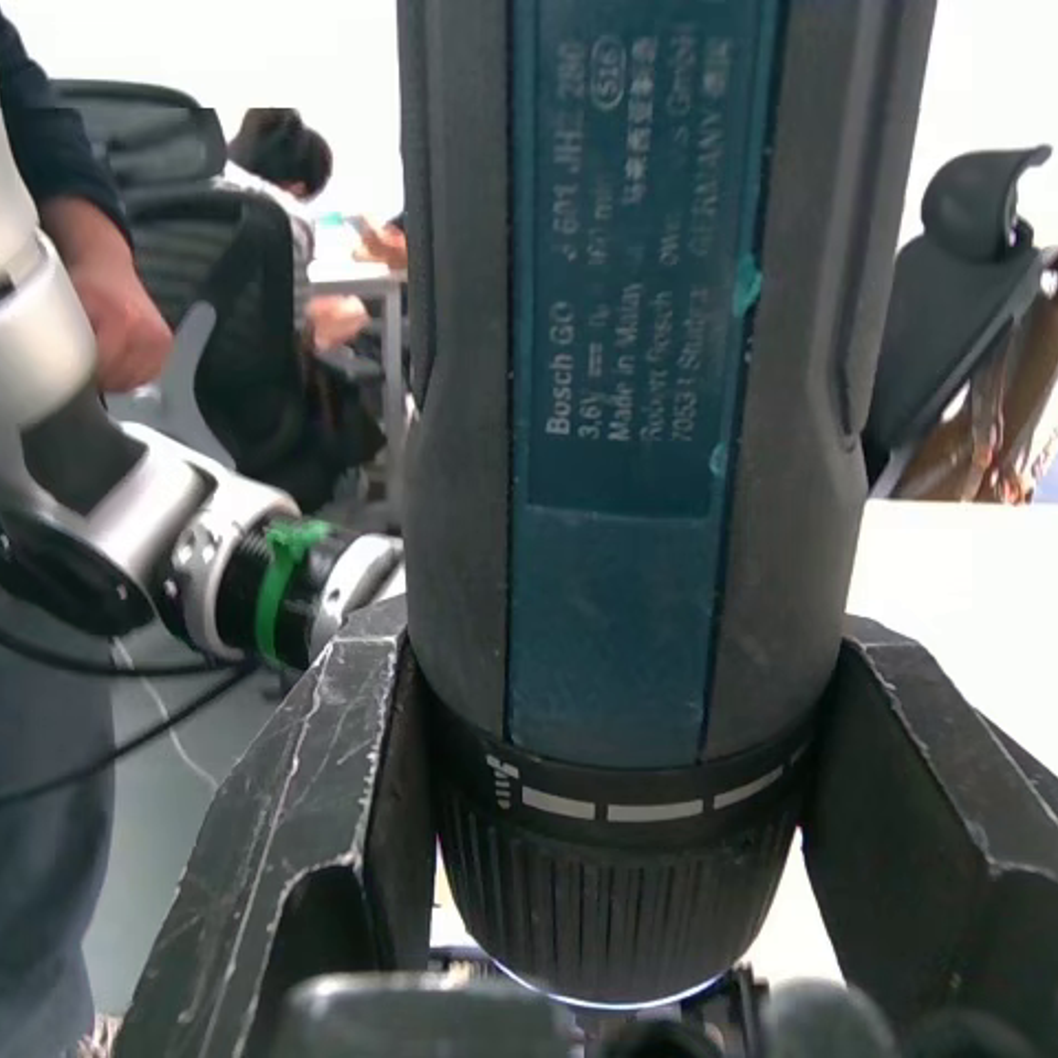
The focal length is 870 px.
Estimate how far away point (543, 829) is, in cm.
7.4
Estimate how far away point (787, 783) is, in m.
0.078
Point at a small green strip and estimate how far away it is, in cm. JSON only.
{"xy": [292, 541], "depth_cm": 32.1}
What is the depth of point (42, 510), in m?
0.302
